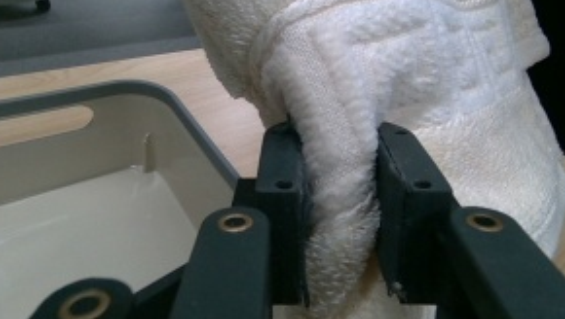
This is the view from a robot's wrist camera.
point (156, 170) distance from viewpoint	37.5 centimetres
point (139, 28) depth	173.5 centimetres
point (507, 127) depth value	14.5 centimetres
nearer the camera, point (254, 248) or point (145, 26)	point (254, 248)
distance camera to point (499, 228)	6.8 centimetres
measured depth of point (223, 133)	44.2 centimetres
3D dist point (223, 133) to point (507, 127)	32.9 centimetres
